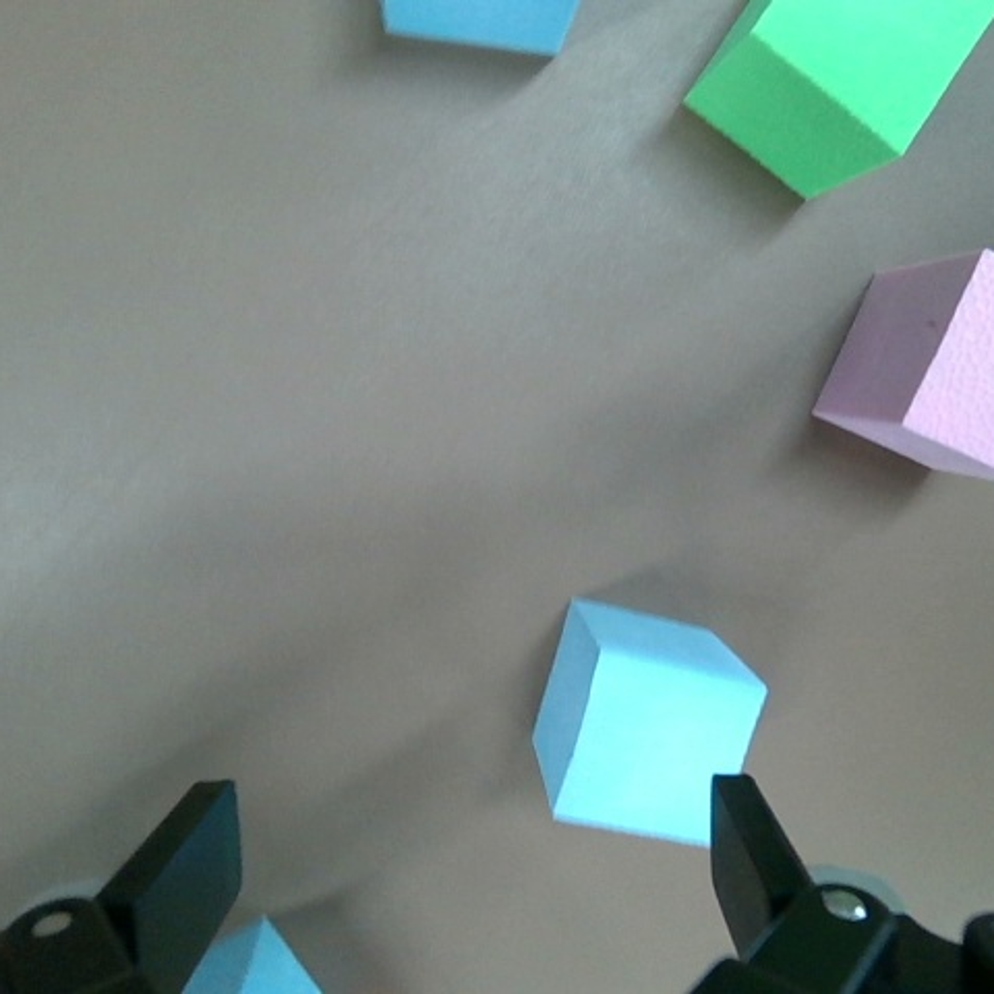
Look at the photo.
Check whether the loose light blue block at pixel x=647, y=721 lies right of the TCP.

Yes.

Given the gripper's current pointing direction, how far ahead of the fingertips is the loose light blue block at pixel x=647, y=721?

About 0.099 m.

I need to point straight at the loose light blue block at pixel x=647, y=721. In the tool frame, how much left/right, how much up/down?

0.051 m to the right, 0.025 m down.

